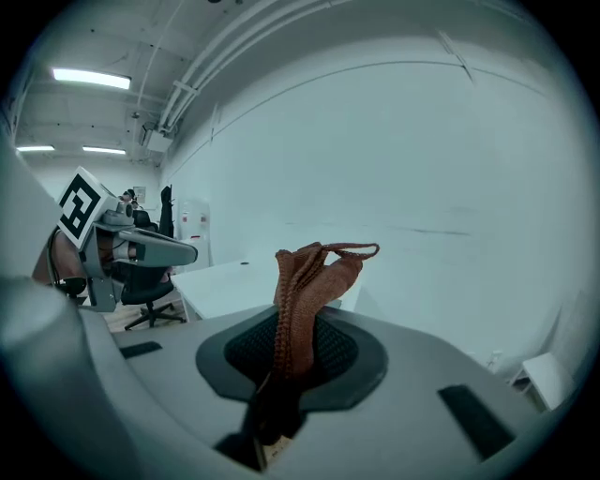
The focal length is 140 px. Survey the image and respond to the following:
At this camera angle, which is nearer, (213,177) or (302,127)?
(302,127)

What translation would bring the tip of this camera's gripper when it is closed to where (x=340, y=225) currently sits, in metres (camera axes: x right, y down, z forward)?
(0.233, -0.113, 0.649)

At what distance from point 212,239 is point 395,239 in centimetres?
171.7

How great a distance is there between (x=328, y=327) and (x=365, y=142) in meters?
0.88

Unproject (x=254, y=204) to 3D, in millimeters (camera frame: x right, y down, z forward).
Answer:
(-358, -252, 1089)

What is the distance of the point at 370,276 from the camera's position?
0.68 m

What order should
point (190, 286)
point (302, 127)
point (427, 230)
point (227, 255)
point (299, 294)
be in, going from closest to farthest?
point (299, 294), point (427, 230), point (190, 286), point (302, 127), point (227, 255)

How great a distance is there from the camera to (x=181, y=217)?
2134 millimetres

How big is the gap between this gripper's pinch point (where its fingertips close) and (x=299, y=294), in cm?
2.3

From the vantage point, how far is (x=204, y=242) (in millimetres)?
1507

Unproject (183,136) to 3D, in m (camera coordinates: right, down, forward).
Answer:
(-2.647, -2.285, 2.280)

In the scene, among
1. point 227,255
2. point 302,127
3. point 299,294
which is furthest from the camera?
point 227,255

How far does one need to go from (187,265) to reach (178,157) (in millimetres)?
2749

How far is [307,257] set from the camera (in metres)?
0.10

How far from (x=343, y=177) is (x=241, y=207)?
877 mm

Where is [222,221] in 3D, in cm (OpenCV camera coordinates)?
(-79.0, -15.2, 135.4)

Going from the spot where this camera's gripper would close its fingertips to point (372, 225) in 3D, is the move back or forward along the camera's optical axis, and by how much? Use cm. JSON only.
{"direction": "forward", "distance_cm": 56.3}

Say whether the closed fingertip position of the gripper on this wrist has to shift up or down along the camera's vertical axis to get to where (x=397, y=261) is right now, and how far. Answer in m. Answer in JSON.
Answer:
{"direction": "down", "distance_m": 0.069}

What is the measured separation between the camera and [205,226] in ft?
5.02

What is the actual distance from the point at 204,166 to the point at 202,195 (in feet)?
1.30

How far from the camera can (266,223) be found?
103.1cm

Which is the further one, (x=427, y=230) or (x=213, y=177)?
(x=213, y=177)

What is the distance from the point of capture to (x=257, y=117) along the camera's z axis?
104.2cm

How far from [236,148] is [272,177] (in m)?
0.64

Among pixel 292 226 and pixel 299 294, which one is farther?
pixel 292 226

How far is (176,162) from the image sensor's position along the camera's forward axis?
7.989 ft

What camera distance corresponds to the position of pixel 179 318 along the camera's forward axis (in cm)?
124.8
